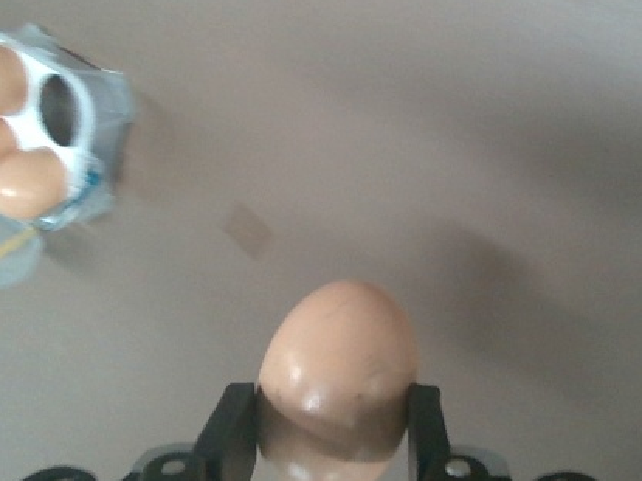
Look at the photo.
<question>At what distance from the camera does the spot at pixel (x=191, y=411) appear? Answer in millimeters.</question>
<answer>411 mm.</answer>
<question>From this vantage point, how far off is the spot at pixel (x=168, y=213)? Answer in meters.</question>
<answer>0.375 m.</answer>
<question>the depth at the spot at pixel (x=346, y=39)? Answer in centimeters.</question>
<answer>29.0 cm.</answer>
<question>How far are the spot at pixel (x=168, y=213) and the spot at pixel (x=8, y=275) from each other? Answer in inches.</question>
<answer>3.7 in.</answer>
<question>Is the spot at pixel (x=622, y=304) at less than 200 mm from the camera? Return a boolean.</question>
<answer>False</answer>
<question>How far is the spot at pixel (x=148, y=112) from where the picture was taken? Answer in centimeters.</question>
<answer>36.2 cm.</answer>
